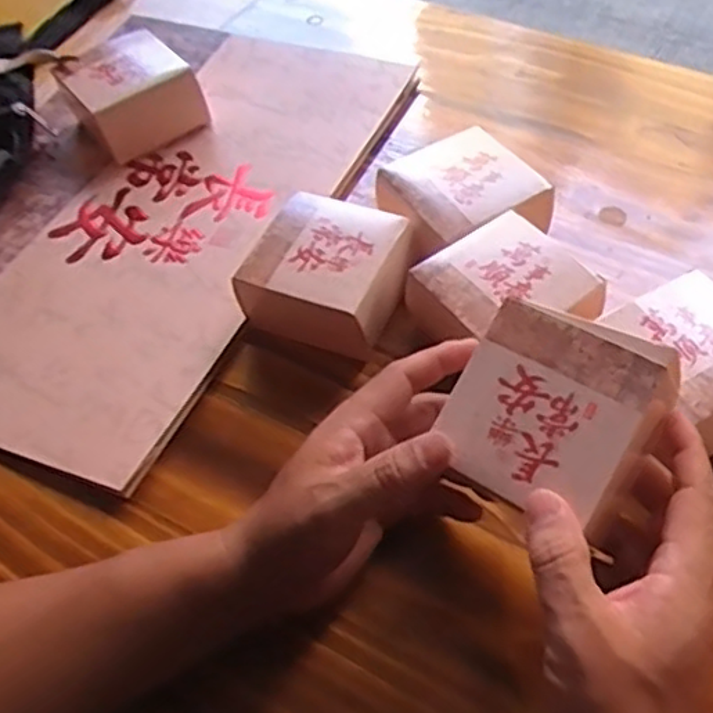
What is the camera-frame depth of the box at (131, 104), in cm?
61.9
